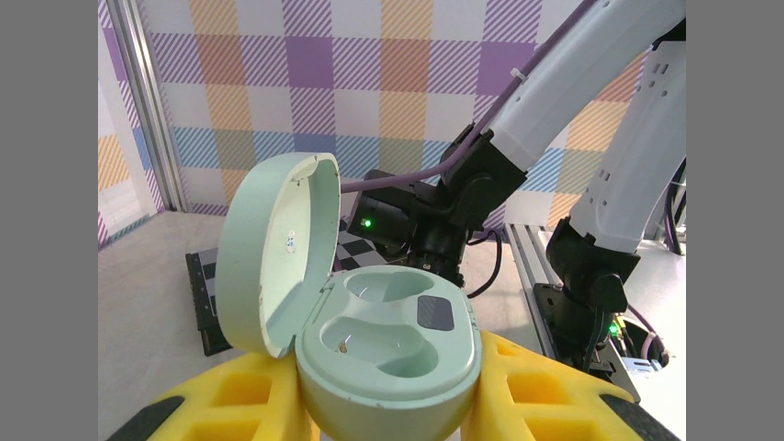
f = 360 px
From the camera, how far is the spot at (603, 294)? 14.9 in.
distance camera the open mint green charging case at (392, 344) 3.2 in.
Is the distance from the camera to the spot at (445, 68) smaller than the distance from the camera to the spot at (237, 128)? Yes.
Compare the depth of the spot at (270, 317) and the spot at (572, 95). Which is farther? The spot at (572, 95).
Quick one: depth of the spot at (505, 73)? 24.8 in.
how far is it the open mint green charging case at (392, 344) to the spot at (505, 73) 25.7 in.
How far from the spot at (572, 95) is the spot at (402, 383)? 12.3 in.
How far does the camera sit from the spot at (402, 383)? 2.7 in.
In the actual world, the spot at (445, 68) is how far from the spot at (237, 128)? 17.1 in.
